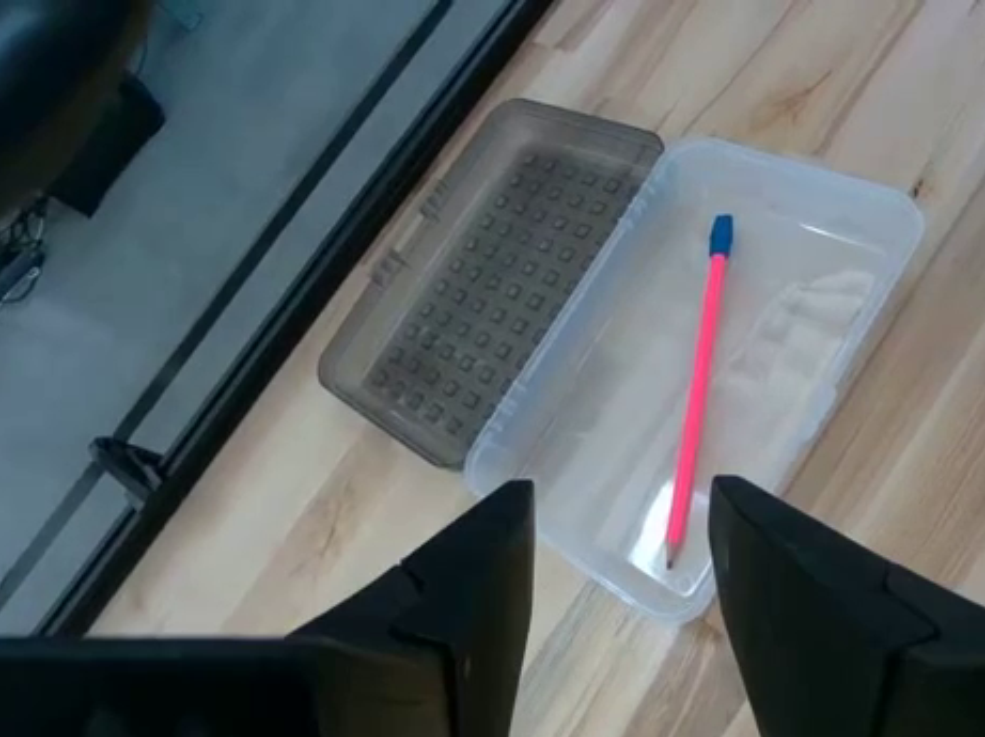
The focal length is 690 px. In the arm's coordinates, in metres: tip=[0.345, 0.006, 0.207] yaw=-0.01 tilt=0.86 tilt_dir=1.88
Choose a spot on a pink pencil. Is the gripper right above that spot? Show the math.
Pink pencil: pixel (721, 233)
Going straight down, the gripper lands at: (764, 647)
Gap right in the image ≈ 0.005 m (as if seen from straight overhead; perspective puts the point's pixel left of the landing spot)
Gap up in the image ≈ 0.199 m
Image right, in the arm's axes = (cos(yaw), sin(yaw)) = (cos(-0.01), sin(-0.01)) = (1.000, -0.010)
Image up, in the arm's axes = (-sin(yaw), cos(yaw)) = (0.010, 1.000)
Move = gap right × image right + gap up × image up = 0.005 × (1.000, -0.010) + 0.199 × (0.010, 1.000) = (0.007, 0.199) m
Goal = tip + move = (0.345, 0.006) + (0.007, 0.199) = (0.352, 0.205) m
Length of the move = √(0.007² + 0.199²) = 0.199 m
Lined up (within 0.02 m)? 0.199 ≥ 0.02, so no
